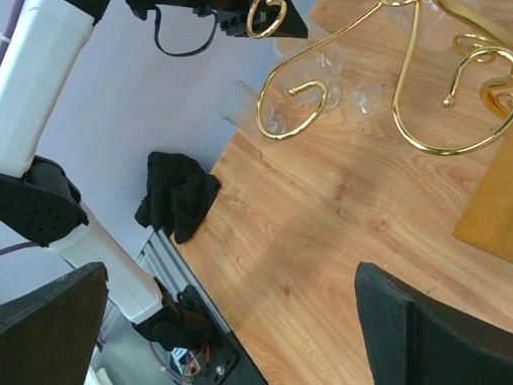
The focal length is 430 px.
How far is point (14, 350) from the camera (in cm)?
9.0
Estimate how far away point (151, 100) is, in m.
0.827
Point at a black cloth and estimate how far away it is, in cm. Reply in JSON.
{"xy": [175, 205], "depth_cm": 84.4}
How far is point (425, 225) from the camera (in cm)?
52.9
